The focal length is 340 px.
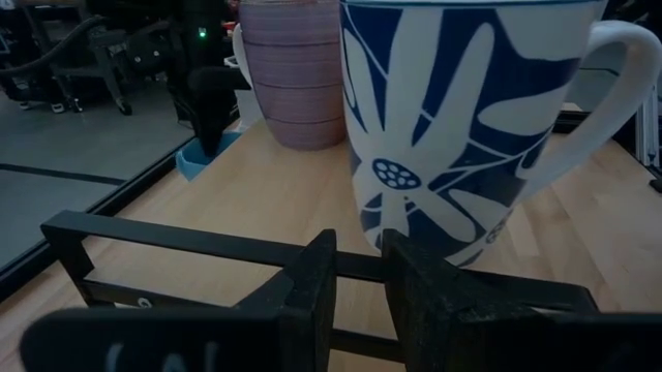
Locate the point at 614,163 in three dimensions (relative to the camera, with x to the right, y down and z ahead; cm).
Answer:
(44.3, -4.0, 52.1)

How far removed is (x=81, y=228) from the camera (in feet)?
0.444

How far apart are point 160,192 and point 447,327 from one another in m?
0.511

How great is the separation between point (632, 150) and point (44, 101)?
14.552 feet

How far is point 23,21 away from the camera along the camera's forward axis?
294.6 cm

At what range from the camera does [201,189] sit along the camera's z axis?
21.7 centimetres

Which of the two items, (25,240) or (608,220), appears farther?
(25,240)

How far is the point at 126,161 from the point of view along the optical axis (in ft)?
7.895

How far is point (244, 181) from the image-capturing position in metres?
0.224

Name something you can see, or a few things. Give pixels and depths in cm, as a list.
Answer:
- blue-flowered white mug [454, 114]: 10.2 cm

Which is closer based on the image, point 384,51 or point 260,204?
point 384,51

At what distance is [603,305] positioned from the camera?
29.8cm

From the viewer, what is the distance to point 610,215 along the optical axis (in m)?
0.409

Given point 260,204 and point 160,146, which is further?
point 160,146

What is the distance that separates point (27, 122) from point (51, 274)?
3.811 metres

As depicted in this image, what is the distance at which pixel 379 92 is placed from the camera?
0.355ft

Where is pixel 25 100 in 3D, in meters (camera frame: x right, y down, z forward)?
(-3.058, -0.877, 3.291)

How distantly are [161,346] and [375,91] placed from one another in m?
0.094
